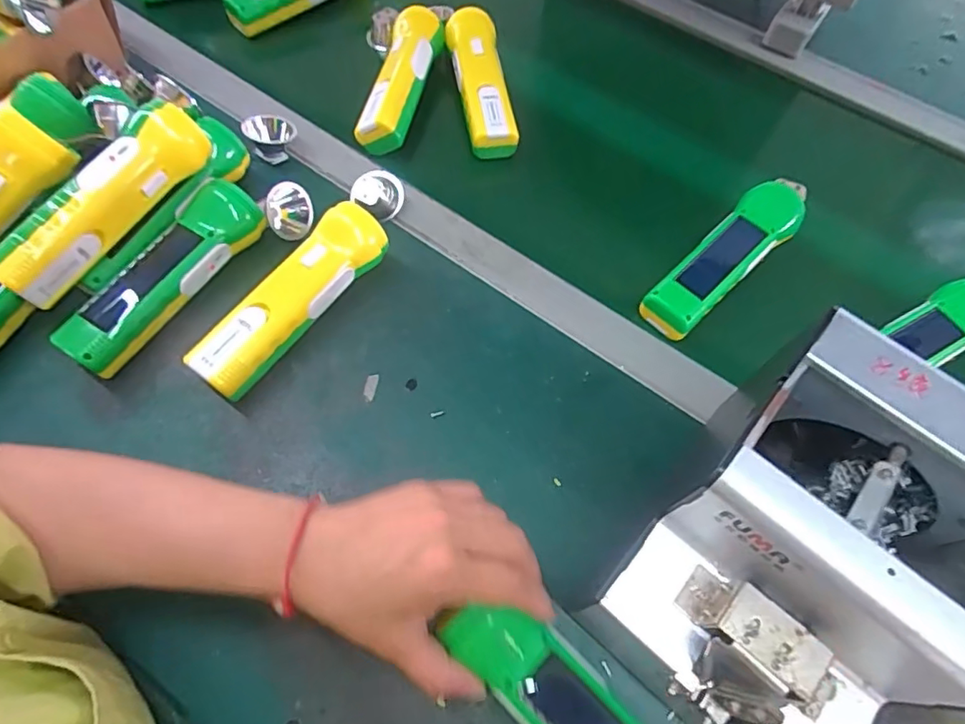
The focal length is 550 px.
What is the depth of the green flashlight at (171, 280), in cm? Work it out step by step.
Endpoints: (77, 362), (248, 194)
True span: about 17.6 cm
Apparent span = sqrt((248 - 77)^2 + (362 - 194)^2) = 240 px
Distance from the camera = focal length * true span / apparent span = 550 * 17.6 / 240 = 40.3 cm
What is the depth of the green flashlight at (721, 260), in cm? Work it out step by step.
Endpoints: (654, 329), (798, 185)
True span: about 16.7 cm
Apparent span = sqrt((798 - 654)^2 + (329 - 185)^2) = 204 px
Distance from the camera = focal length * true span / apparent span = 550 * 16.7 / 204 = 45.0 cm
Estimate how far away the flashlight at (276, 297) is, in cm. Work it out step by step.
Endpoints: (206, 383), (374, 216)
True span: about 17.2 cm
Apparent span = sqrt((374 - 206)^2 + (383 - 216)^2) = 237 px
Distance from the camera = focal length * true span / apparent span = 550 * 17.2 / 237 = 39.9 cm
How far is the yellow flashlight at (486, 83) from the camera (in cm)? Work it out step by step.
Endpoints: (463, 6), (497, 158)
True span: about 15.1 cm
Apparent span = sqrt((497 - 463)^2 + (158 - 6)^2) = 156 px
Distance from the camera = focal length * true span / apparent span = 550 * 15.1 / 156 = 53.2 cm
